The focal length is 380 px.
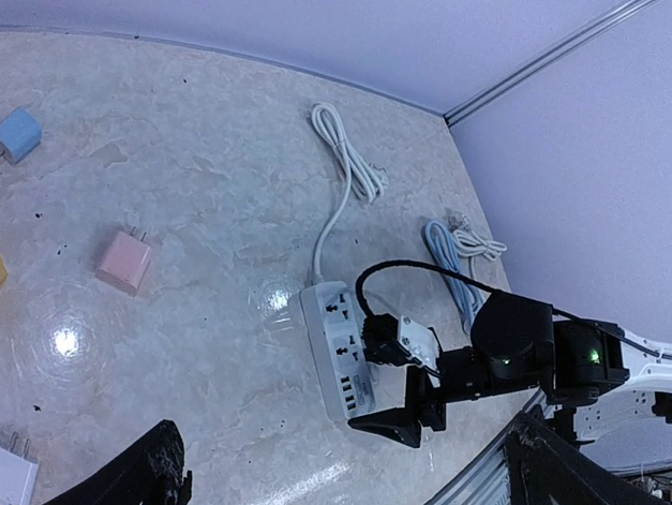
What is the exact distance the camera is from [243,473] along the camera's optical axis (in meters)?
0.320

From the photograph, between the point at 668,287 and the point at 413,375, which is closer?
the point at 413,375

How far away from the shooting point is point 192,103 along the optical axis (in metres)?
0.433

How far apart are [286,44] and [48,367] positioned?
563 mm

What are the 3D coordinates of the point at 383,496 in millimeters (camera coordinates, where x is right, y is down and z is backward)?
(59, 307, -406)

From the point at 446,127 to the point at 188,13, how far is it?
0.671 metres

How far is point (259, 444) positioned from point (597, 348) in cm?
33.9

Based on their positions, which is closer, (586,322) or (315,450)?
(586,322)

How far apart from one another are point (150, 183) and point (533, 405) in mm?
830

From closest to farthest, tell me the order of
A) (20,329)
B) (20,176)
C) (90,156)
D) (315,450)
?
(20,329), (20,176), (90,156), (315,450)

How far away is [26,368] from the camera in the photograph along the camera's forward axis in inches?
9.14

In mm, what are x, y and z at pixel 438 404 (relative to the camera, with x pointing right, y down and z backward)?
(105, 156, -357)

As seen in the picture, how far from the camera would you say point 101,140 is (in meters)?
0.341

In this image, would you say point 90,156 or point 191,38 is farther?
point 191,38

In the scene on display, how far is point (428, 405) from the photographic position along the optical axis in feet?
1.137

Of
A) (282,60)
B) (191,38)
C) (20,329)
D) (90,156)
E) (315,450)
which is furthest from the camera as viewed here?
(282,60)

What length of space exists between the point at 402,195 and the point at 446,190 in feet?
0.542

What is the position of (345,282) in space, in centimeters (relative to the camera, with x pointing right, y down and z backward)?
(1.3, 3.9, -49.4)

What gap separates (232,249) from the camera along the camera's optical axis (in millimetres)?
406

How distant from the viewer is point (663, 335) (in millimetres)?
591

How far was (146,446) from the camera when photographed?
7.6 cm

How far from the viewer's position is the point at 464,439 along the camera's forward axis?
21.14 inches

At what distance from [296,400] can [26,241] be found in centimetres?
31.8
